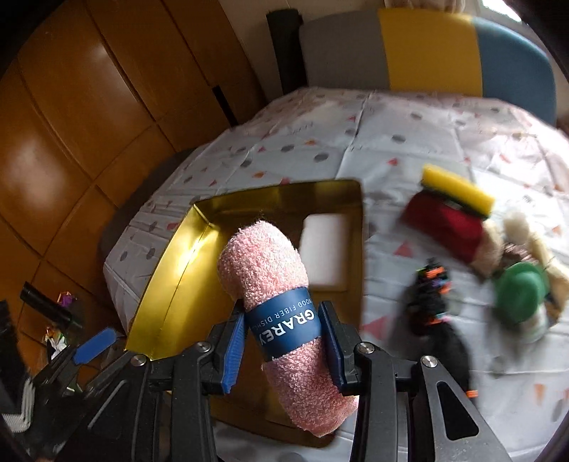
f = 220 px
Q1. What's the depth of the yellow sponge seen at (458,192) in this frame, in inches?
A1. 7 inches

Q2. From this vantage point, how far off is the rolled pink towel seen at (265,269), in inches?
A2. 4 inches

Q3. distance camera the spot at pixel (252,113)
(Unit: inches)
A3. 46 inches

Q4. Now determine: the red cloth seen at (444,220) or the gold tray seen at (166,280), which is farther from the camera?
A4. the gold tray

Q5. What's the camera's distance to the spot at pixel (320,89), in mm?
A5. 652 millimetres

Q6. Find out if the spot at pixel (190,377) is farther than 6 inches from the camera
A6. no

